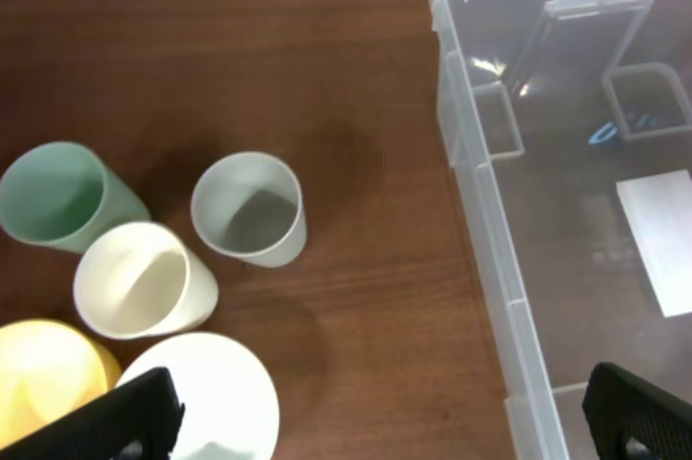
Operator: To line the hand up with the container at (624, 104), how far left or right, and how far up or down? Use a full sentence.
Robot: Aiming the tool tip at the container at (624, 104) without moving forward requires 233mm to the right and 7mm up.
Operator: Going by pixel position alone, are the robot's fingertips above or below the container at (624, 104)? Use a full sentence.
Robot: In the picture, the robot's fingertips are below the container at (624, 104).
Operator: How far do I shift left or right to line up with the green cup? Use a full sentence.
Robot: Seen from the wrist camera, the green cup is offset from the fingertips by 264mm to the left.
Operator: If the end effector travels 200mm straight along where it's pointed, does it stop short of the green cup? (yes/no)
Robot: Yes
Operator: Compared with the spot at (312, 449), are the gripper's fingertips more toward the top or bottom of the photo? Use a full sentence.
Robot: The gripper's fingertips are closer to the top edge than the spot at (312, 449).
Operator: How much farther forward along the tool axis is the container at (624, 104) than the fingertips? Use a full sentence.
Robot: The axial distance from the jaws to the container at (624, 104) is 361mm.
